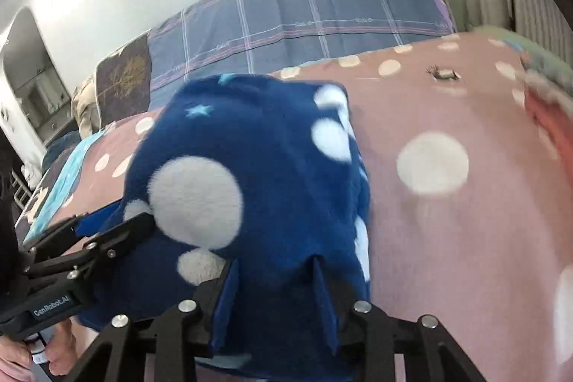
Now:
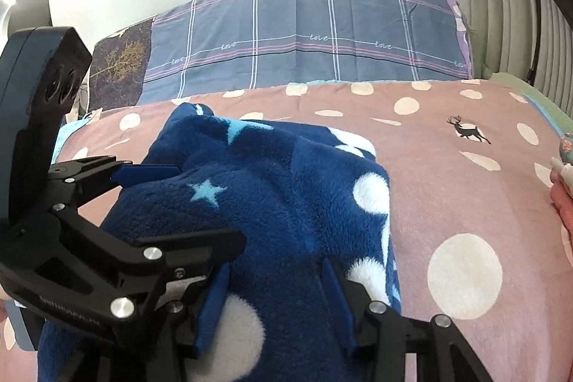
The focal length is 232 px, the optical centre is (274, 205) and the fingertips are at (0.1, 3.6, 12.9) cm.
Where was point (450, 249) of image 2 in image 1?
[418, 146]
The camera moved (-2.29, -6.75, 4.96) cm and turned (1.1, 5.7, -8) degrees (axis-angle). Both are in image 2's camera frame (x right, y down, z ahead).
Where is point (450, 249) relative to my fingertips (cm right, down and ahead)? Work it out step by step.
Same point in image 1: (418, 146)
Lens distortion: too large to triangulate
Depth by eye ≈ 14.2 cm
Right of the camera ≈ 14.0 cm
Down from the camera ≈ 3.5 cm
Offset = (right, down, depth) - fingertips = (14.0, 3.5, 14.2) - (0.1, 3.6, 12.9) = (13.9, -0.1, 1.3) cm
Would closing now pinch that exact spot? no
